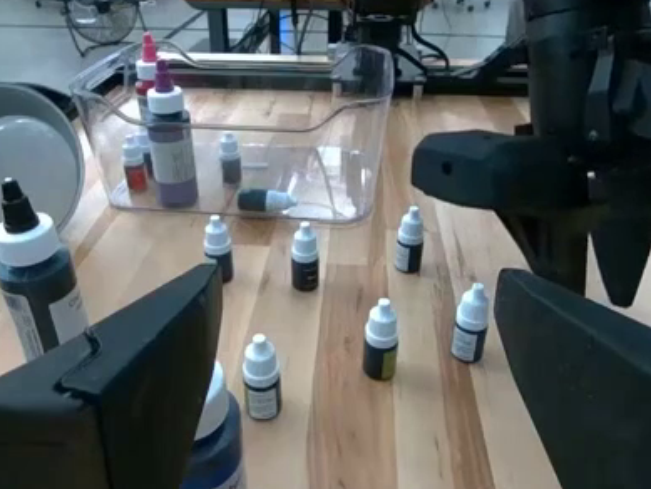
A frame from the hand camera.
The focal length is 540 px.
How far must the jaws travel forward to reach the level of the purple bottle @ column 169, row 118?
The purple bottle @ column 169, row 118: 33.5 centimeters.
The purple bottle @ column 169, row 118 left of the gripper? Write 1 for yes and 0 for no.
1
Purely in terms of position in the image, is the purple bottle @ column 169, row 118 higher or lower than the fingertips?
The purple bottle @ column 169, row 118 is higher in the image.
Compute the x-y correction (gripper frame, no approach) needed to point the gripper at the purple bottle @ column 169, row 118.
Move the gripper 13.3 centimeters to the left and 3.1 centimeters down.
